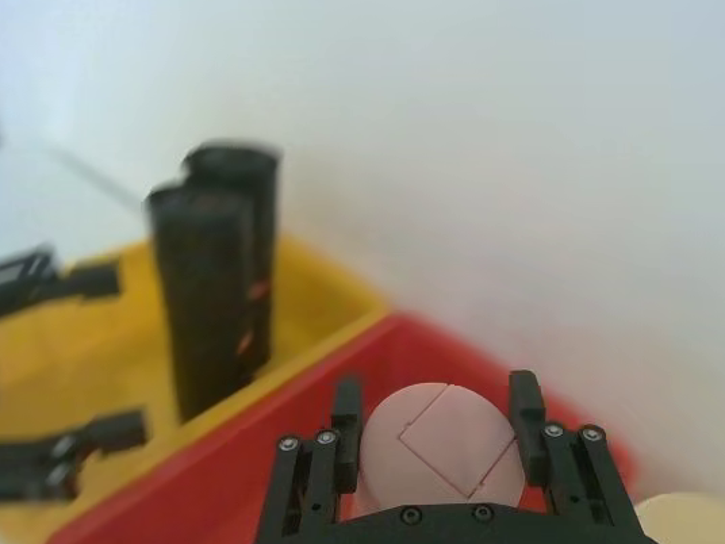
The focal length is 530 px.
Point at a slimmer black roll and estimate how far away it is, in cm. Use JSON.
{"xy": [202, 226], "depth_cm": 25.7}
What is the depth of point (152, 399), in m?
0.36
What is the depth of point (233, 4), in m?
0.39
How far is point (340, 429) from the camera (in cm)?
14.7
